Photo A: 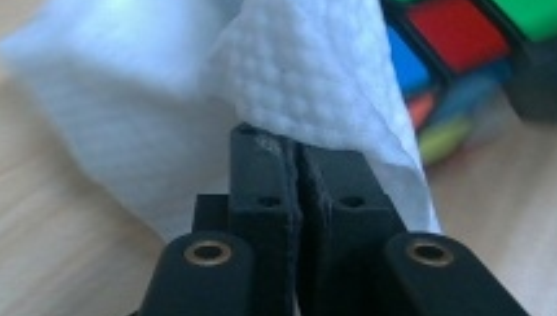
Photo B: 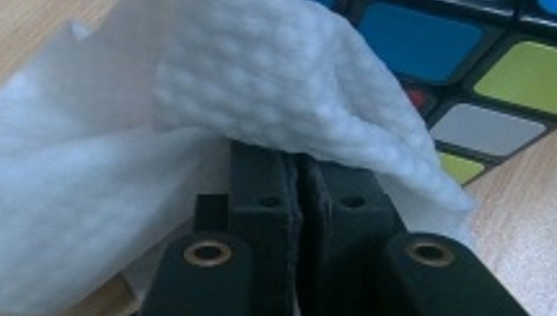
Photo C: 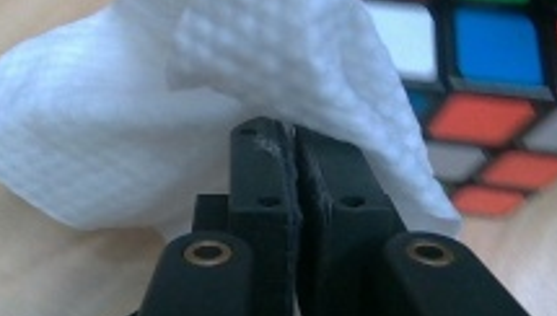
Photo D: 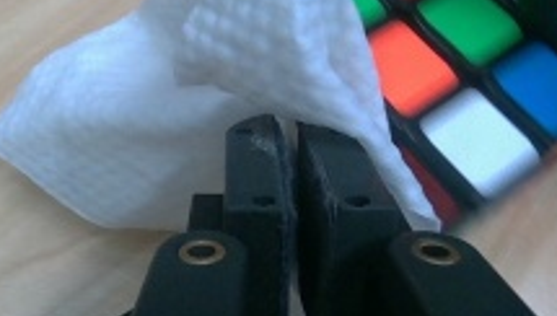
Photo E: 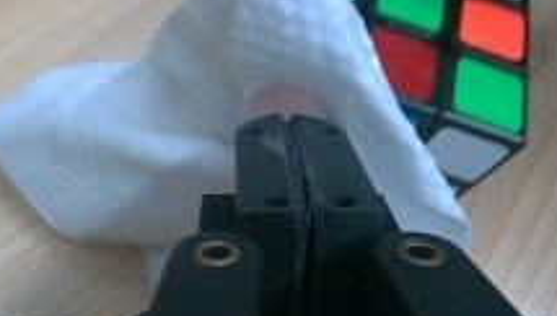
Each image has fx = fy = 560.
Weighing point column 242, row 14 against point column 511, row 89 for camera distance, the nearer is point column 242, row 14.
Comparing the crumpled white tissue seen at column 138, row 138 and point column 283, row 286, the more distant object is the crumpled white tissue seen at column 138, row 138.
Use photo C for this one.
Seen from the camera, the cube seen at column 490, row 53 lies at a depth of 10.1cm.
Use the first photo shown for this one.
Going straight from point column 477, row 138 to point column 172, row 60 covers 10.0cm.
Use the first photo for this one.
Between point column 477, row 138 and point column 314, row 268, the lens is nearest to point column 314, row 268.
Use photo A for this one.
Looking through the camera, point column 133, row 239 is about 13.8cm away.
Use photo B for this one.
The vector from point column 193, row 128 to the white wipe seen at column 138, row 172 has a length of 1.0cm.
